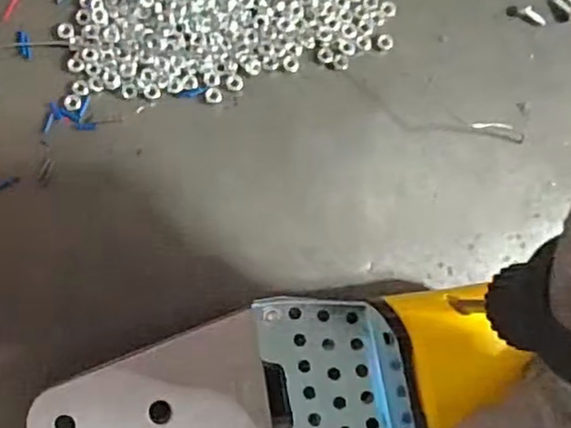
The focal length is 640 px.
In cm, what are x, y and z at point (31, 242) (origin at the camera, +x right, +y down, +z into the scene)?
(-10.7, 1.2, 25.6)

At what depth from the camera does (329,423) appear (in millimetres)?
253

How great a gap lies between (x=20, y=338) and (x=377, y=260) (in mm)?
158

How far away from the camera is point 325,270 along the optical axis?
0.956 feet

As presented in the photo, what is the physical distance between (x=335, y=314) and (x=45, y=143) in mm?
138

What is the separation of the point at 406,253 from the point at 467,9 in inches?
4.63

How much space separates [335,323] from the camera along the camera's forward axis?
0.257m

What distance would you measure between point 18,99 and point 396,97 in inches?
6.65

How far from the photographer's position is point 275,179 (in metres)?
0.289

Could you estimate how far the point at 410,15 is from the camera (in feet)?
1.030

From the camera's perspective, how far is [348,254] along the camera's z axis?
0.295 m

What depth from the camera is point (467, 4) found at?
324mm

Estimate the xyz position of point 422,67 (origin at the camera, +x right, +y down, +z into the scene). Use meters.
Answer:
(0.058, -0.066, 0.313)

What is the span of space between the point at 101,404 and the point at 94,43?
5.96 inches

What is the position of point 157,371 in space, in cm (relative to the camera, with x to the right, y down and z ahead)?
(-4.9, 6.0, 24.1)

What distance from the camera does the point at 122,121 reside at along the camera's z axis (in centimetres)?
27.0

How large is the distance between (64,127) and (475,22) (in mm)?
195

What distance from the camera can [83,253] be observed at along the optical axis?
265mm
